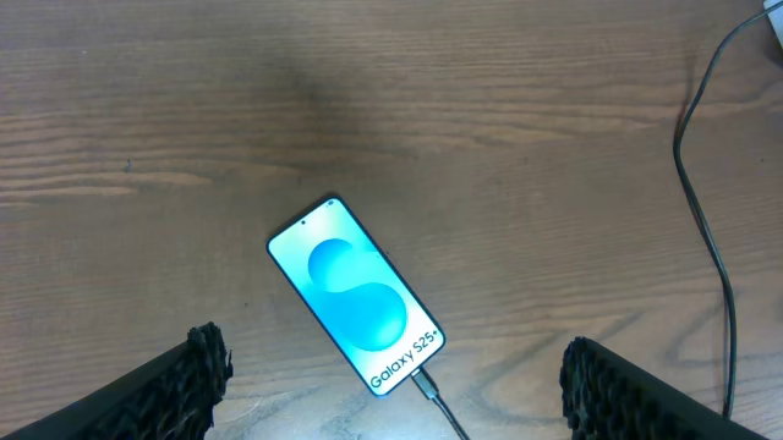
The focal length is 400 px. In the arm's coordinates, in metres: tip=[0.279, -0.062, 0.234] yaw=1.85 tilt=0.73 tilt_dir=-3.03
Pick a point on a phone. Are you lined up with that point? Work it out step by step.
Phone: at (382, 328)
Spot straight below the gripper: (349, 335)
Gap right in the picture ≈ 0.027 m
Gap up in the picture ≈ 0.006 m
Picture right, in the arm's axes = (cos(yaw), sin(yaw)) = (cos(1.85), sin(1.85)) = (-0.276, 0.961)
Picture up, in the arm's axes = (-sin(yaw), cos(yaw)) = (-0.961, -0.276)
Move = gap right × picture right + gap up × picture up = 0.027 × (-0.276, 0.961) + 0.006 × (-0.961, -0.276) = (-0.013, 0.024) m
Goal = tip + move = (0.279, -0.062) + (-0.013, 0.024) = (0.266, -0.038) m
Length of the move = √((-0.013)² + 0.024²) = 0.027 m
Lined up (within 0.02 m)? 0.027 ≥ 0.02, so no
